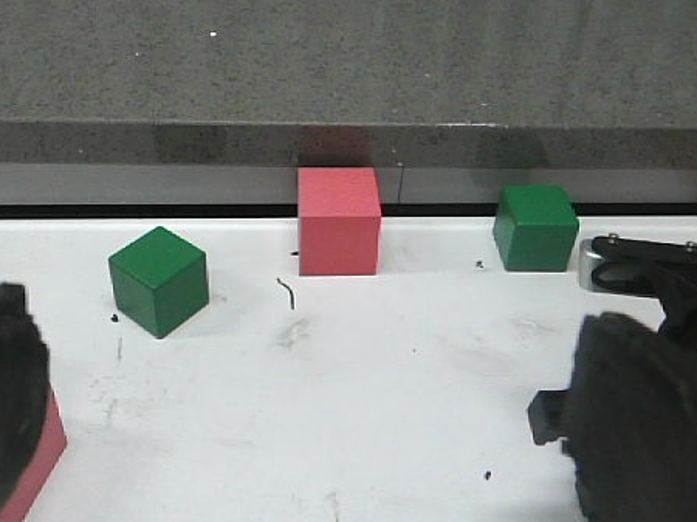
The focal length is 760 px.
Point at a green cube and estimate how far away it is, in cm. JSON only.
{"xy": [160, 270], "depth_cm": 50.9}
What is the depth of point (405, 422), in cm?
47.5
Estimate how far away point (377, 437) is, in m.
0.47
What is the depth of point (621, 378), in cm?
8.8
